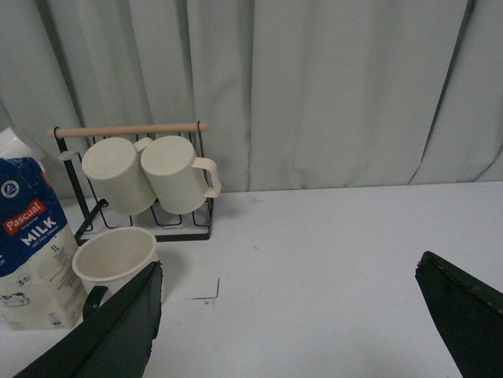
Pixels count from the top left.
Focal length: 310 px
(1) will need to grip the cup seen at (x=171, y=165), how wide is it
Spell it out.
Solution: Eighty-seven millimetres
